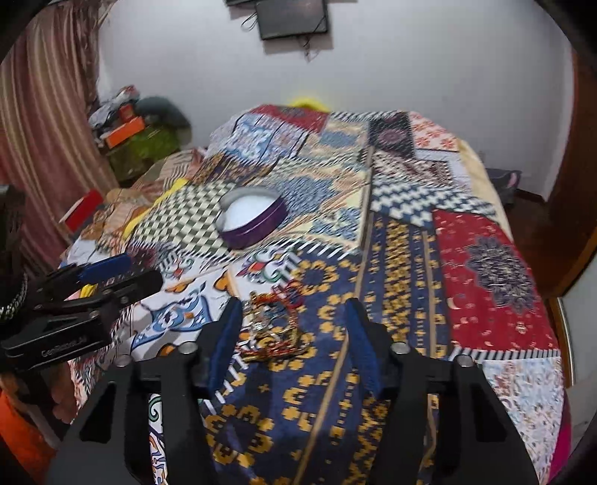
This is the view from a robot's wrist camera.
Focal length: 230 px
What distance is the patchwork cloth seen at column 480, row 261 from the camera at? 19.3 centimeters
Assess if the surface at column 471, row 341 is at a larger distance from the camera than the surface at column 289, row 72. (yes/no) No
How much further from the lens than the surface at column 442, row 140 is the surface at column 289, row 59? 54.5 centimeters
Depth-wise, which is further back, the surface at column 391, row 221 or the surface at column 328, row 387? The surface at column 391, row 221
